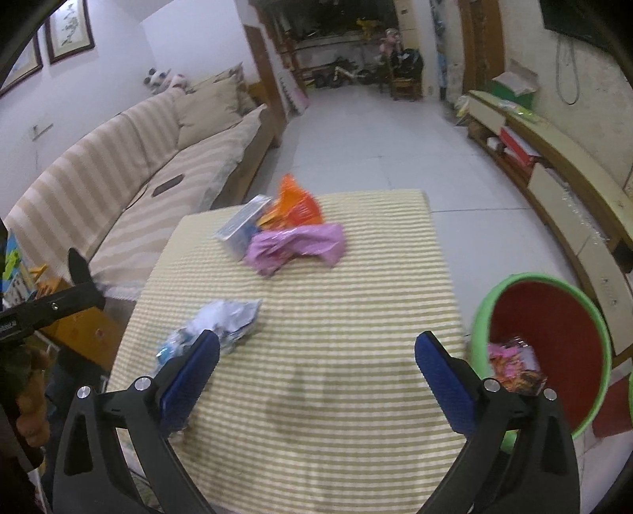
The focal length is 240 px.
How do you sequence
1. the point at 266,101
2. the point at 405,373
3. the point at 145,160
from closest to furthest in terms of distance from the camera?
the point at 405,373 → the point at 145,160 → the point at 266,101

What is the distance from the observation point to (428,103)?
2.11 meters

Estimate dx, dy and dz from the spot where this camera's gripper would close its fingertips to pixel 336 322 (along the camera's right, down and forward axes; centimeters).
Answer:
(2.2, 3.1, 15.7)

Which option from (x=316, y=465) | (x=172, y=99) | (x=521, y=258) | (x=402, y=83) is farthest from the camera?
(x=402, y=83)

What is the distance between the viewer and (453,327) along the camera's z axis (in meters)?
0.25

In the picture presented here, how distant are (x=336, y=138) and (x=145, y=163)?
1.36 metres

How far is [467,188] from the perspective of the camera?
1067 millimetres

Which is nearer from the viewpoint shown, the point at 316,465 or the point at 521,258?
the point at 316,465

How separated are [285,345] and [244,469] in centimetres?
16.3

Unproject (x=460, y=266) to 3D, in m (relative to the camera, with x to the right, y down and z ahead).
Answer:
(0.537, 0.001, 0.800)

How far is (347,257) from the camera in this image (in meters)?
0.35

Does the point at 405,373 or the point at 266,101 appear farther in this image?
the point at 266,101

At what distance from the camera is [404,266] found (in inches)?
12.49

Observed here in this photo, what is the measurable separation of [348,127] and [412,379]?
2077 mm

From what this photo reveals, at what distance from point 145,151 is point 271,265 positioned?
50.58 inches

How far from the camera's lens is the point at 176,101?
3.889ft

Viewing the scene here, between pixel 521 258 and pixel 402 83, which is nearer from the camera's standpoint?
pixel 521 258

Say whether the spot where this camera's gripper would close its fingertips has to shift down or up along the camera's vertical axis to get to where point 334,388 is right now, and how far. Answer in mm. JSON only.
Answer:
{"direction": "down", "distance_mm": 94}

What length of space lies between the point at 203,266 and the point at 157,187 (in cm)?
79.4

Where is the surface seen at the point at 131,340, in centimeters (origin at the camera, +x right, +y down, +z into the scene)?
(-32.4, 12.9, 31.9)

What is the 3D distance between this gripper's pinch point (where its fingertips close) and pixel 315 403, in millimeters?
148

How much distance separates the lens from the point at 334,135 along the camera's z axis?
176.0 centimetres

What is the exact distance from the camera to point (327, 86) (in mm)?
3343

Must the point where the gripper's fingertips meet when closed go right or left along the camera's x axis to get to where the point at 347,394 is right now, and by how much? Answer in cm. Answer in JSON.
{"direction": "right", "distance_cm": 3.1}

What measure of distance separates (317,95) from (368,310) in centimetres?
382.9

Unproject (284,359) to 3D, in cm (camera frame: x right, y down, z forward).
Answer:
(-3.8, 10.9, 26.9)

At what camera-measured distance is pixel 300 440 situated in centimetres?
20.5
